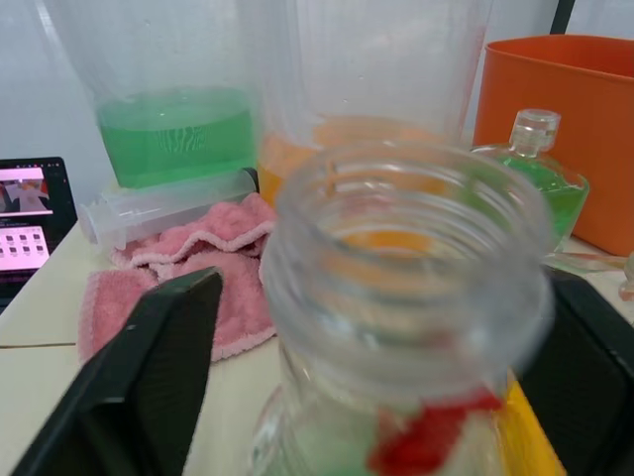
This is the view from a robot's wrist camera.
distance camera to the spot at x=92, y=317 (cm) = 25.9
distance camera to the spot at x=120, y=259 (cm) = 31.7
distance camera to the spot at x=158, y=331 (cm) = 6.5
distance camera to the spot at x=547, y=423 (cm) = 7.8
